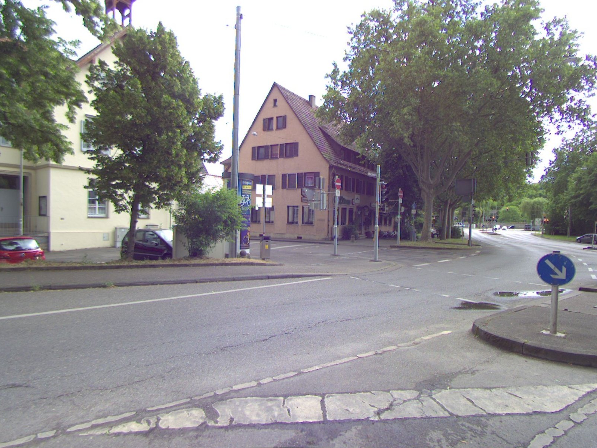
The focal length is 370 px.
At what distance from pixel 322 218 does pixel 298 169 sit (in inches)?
195

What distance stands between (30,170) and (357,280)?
21.3 m

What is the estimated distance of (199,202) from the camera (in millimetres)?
11485

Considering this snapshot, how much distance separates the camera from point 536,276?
5.07 meters

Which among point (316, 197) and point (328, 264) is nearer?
point (328, 264)

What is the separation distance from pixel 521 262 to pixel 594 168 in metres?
56.0

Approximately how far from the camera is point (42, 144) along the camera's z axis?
12918 millimetres

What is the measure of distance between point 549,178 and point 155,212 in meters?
79.6

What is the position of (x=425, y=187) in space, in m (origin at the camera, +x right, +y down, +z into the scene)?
(9.84, -2.70, 28.71)

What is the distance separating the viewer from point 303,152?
33.5 meters

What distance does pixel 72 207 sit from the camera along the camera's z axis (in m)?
20.8

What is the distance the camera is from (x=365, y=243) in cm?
2680

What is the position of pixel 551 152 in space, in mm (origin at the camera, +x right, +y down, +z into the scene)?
(54328, -14743, 80721)

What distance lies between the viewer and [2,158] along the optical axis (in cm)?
2021

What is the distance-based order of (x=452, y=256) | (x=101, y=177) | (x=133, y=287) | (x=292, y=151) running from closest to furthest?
(x=133, y=287)
(x=101, y=177)
(x=452, y=256)
(x=292, y=151)

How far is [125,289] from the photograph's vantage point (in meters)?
7.58

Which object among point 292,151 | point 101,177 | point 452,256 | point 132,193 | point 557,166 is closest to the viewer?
point 132,193

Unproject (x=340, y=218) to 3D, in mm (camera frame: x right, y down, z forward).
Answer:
(3923, -442, 34967)

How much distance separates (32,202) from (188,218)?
15799 millimetres

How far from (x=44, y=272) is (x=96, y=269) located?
1093mm

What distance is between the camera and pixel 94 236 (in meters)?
21.8

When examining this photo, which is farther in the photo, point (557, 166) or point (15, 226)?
point (557, 166)
